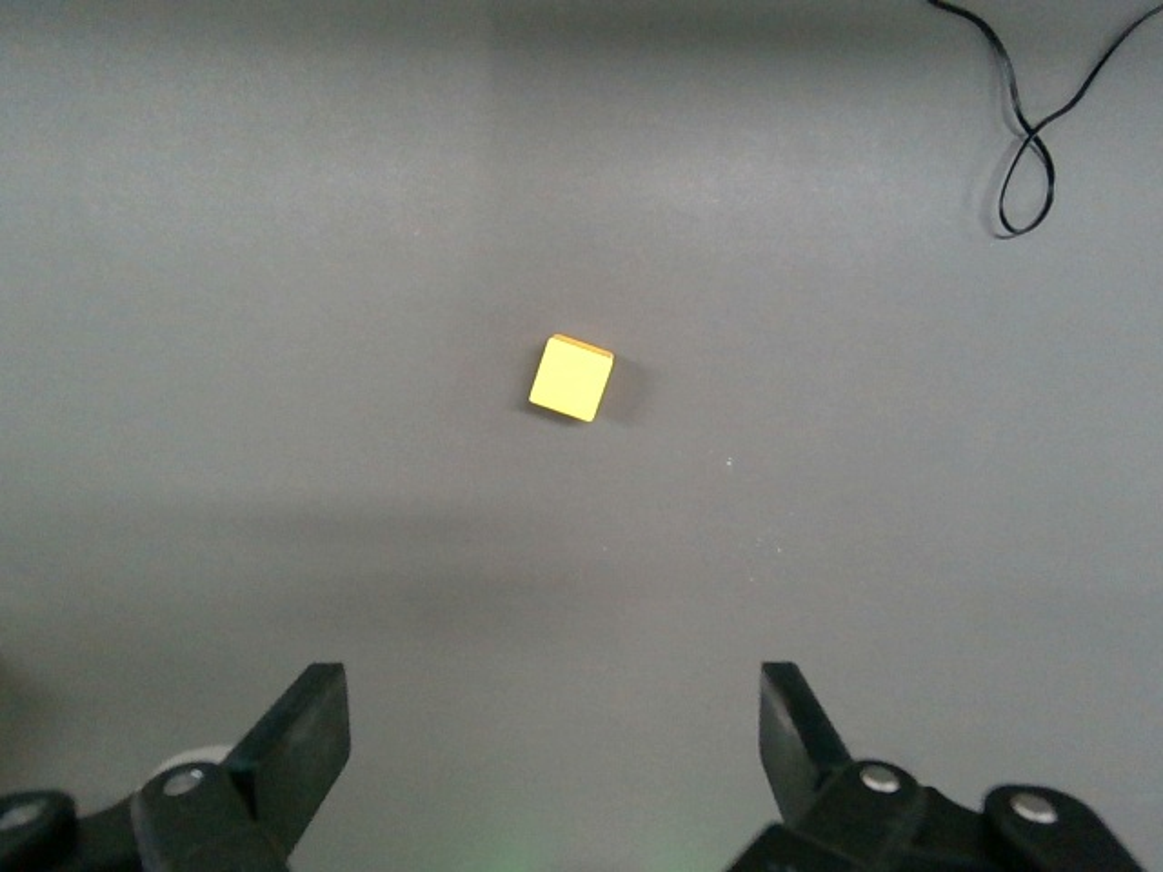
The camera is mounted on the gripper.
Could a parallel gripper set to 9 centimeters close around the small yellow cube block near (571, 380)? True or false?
True

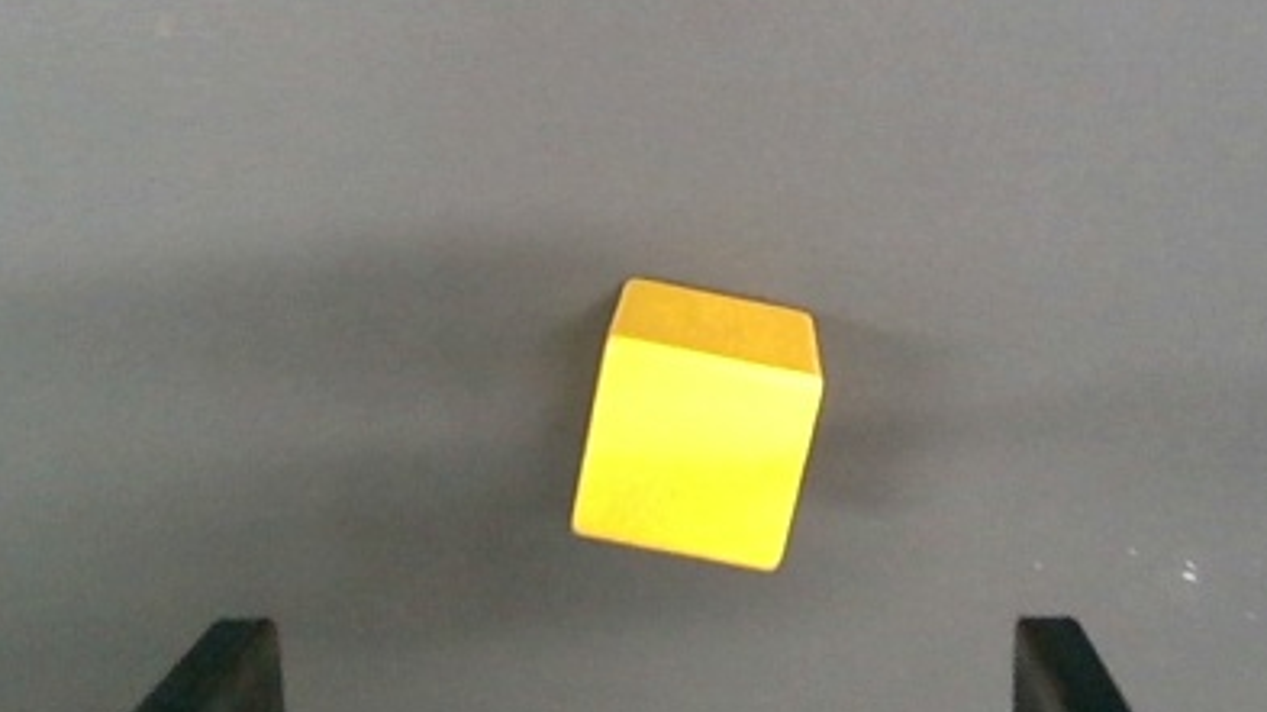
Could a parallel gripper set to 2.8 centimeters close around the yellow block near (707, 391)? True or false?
False

